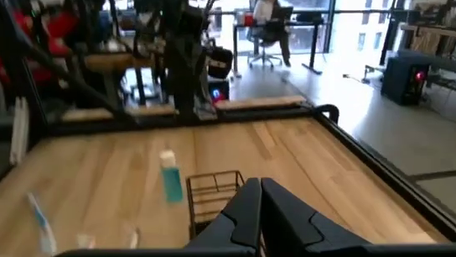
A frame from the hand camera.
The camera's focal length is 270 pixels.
the white-capped blue bottle left/right of gripper	left
the toothbrush located at (49,243) left or right of hand	left
Wrist-cam up/down from the gripper axis toward the toothbrush located at (49,243)	down
forward gap from fingertips along the gripper's axis to the white-capped blue bottle	30.4 cm
